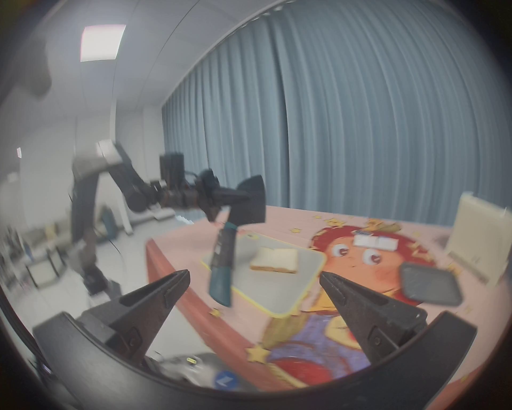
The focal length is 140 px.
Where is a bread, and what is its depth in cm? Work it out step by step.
Pixel: (269, 259)
Edge pixels: (252, 259), (298, 261)
Size in the image = sqrt((298 - 252)^2 + (261 - 259)^2) = 46 px
Real size ≈ 10.0 cm
Distance = focal length * real size / size in the image = 140 * 10.0 / 46 = 30.4 cm
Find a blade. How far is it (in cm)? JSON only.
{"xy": [251, 211], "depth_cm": 26.7}
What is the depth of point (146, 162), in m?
2.48
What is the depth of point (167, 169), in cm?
25.2
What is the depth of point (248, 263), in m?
0.30
